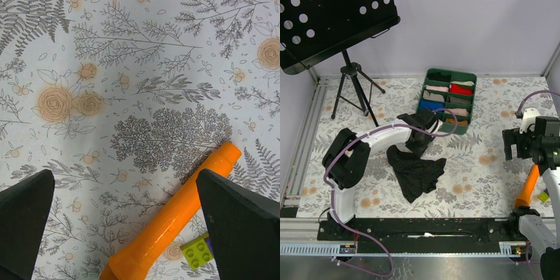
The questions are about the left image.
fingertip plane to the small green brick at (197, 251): 2.1 cm.
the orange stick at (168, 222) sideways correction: Right 5.2 cm.
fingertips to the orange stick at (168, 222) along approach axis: 3.9 cm.
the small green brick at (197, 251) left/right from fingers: Right 9.3 cm.
